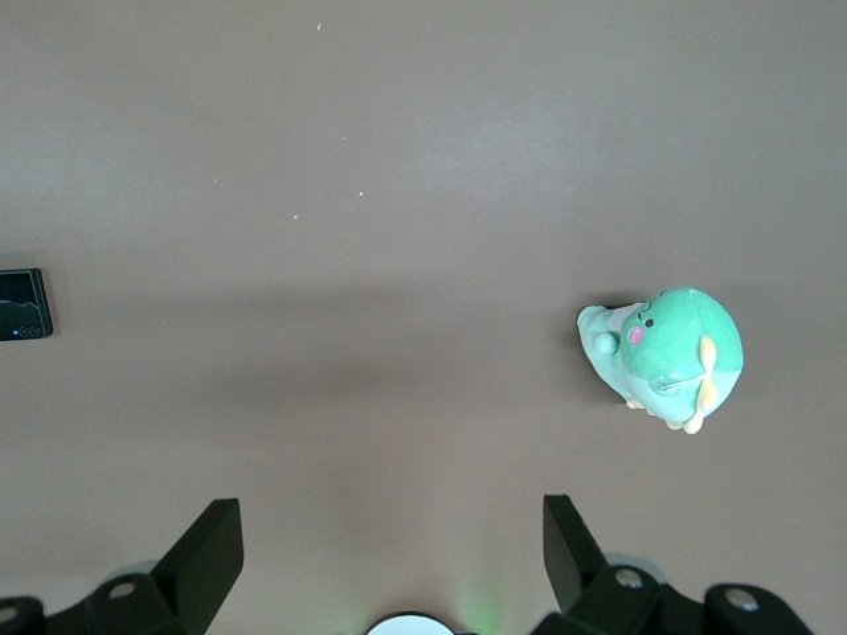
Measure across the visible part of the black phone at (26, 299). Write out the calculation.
True size ~ 8.6 cm
Endpoints: (26, 269), (26, 339)
Size in pixels = 339 - 269 = 70 px
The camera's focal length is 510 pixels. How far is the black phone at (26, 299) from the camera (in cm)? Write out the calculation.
Distance from the camera = focal length * true size / size in pixels = 510 * 8.6 / 70 = 62.7 cm
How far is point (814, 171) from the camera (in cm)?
57.3
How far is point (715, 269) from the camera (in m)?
0.599
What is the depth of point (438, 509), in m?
0.672
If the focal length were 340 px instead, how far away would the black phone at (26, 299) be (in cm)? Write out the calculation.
Distance from the camera = focal length * true size / size in pixels = 340 * 8.6 / 70 = 41.8 cm
